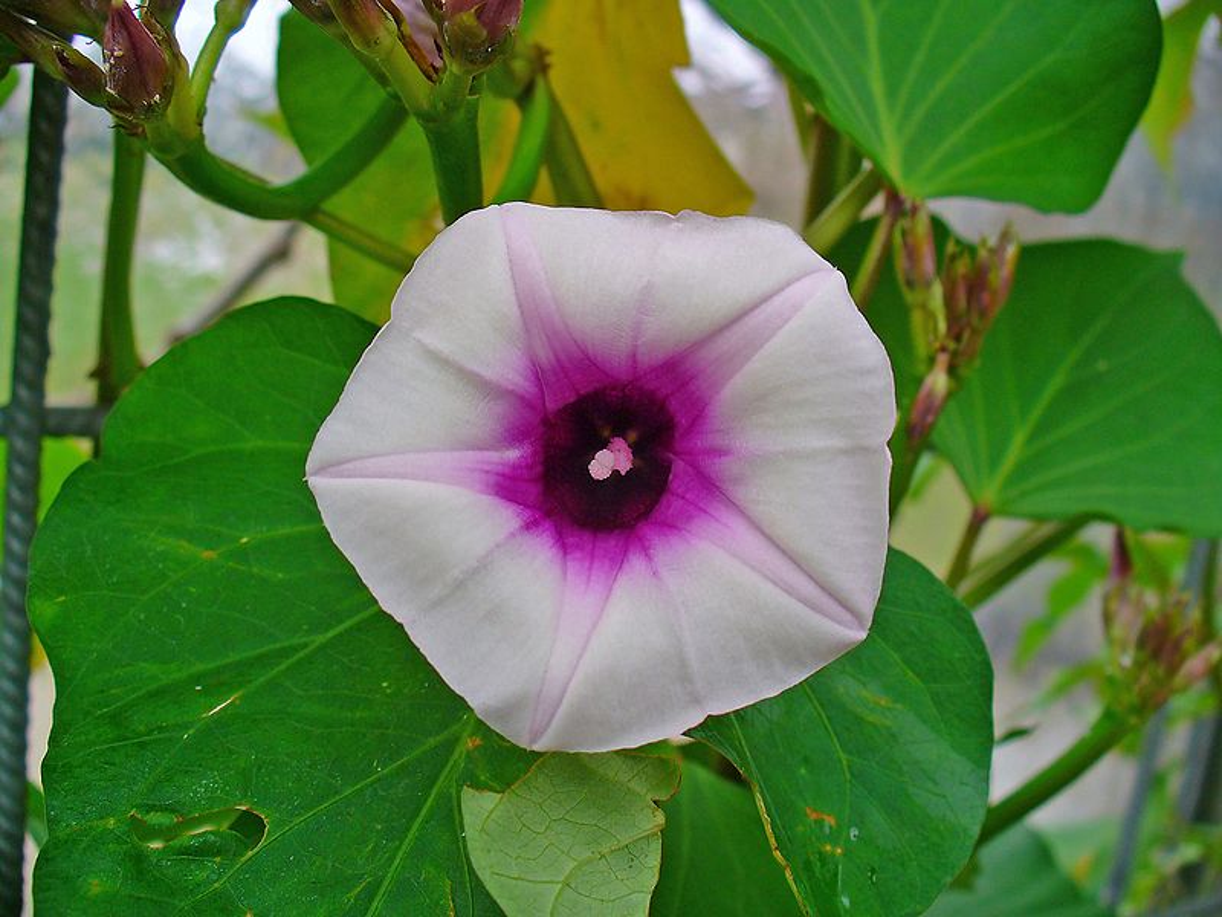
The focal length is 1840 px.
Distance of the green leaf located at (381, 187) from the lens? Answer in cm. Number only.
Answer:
22.4
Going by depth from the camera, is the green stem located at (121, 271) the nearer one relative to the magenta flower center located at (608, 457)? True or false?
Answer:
False.
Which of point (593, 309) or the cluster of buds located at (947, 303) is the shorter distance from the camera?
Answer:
point (593, 309)
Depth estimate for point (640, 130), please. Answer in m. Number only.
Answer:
0.226
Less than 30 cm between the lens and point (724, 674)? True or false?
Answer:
True.
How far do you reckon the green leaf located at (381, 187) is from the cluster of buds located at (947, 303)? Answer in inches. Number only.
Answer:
2.9
